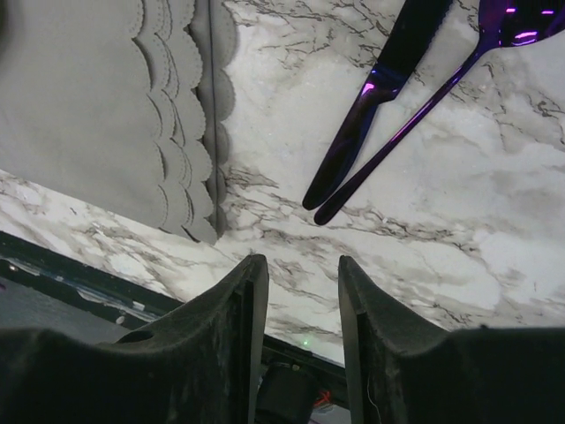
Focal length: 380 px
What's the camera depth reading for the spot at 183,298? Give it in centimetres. Around 43.8 cm
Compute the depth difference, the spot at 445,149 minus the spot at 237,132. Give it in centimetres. Around -5.3 cm
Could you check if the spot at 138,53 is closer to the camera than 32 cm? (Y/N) Y
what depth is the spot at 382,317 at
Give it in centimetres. Around 8.3 cm
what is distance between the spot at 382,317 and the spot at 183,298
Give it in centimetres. Around 38.5 cm
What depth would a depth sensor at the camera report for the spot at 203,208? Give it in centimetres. Around 29.7 cm
